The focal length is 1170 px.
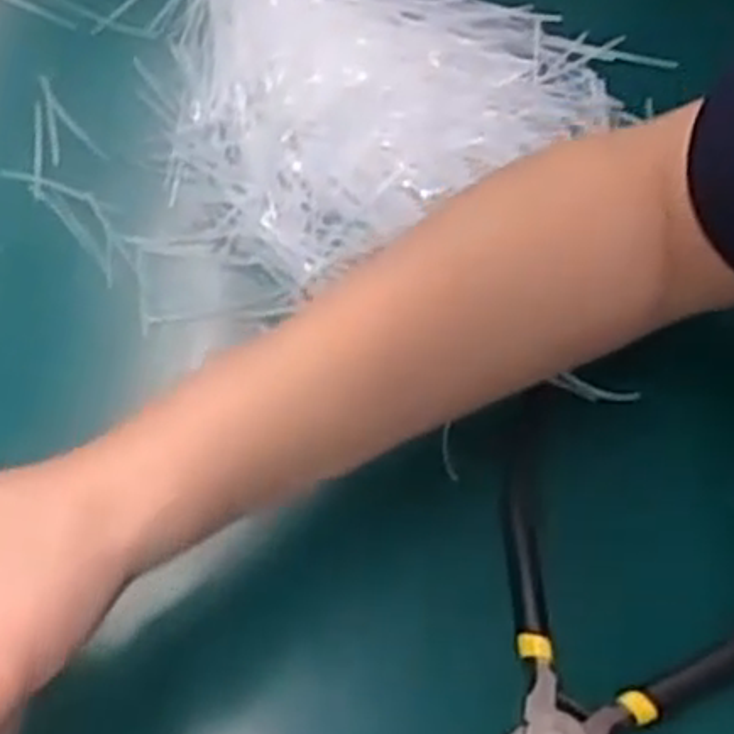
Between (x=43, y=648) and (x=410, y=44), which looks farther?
(x=410, y=44)

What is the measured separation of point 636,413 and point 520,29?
7.49 inches

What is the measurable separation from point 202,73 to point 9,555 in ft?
0.94

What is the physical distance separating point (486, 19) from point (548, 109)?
5.9 centimetres

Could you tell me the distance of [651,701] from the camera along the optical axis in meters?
0.36

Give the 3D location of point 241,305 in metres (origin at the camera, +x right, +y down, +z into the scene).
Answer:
(-0.047, -0.023, 0.427)

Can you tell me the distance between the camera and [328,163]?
45.4cm

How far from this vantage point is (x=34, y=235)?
0.44 m

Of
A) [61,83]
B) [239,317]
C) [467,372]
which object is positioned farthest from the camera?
[61,83]

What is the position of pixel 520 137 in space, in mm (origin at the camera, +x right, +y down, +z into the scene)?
(61, -93, 472)

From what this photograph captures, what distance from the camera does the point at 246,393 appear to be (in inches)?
11.59

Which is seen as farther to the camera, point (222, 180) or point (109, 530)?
point (222, 180)

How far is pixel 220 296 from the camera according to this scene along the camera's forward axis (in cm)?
42.7

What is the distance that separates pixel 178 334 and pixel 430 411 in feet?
0.40

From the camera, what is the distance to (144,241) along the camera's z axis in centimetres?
44.1

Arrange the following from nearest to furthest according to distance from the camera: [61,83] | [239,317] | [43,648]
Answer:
[43,648]
[239,317]
[61,83]

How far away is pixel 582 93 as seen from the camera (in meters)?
0.49

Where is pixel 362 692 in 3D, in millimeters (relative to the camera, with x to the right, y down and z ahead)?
(-2, 99, 366)

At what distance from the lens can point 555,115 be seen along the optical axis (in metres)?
0.48

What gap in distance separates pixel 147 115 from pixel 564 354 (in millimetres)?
213

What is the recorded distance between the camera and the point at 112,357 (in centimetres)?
41.8

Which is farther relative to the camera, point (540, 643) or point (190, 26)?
point (190, 26)

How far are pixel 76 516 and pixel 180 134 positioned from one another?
0.787 feet
